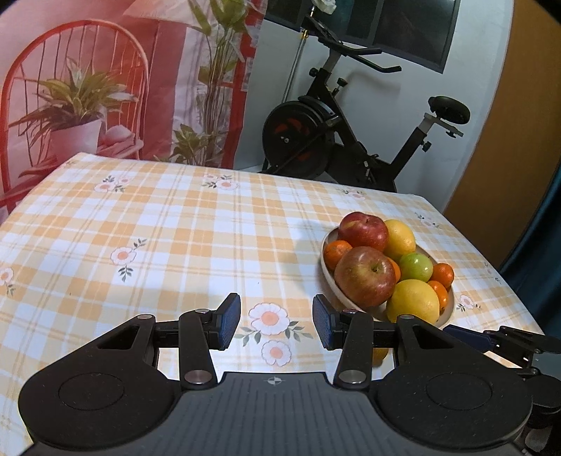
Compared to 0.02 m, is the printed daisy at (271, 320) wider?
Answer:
yes
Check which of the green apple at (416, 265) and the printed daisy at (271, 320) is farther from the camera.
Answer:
the green apple
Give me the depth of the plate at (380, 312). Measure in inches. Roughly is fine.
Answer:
11 in
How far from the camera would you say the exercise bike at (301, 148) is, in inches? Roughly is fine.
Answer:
54 in
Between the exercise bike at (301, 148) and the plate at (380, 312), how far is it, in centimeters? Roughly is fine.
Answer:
124 cm
